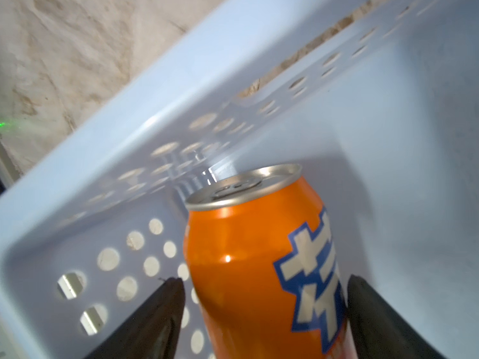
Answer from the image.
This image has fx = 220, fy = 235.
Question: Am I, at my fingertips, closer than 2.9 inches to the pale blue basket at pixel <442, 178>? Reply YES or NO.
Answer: NO

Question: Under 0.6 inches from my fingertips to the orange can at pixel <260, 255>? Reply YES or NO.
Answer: NO

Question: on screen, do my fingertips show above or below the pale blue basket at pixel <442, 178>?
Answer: below

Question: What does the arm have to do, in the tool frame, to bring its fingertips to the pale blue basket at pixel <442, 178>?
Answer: 3.6 inches right; 1.2 inches up; 1.4 inches forward

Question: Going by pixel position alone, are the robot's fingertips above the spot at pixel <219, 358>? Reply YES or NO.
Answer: YES

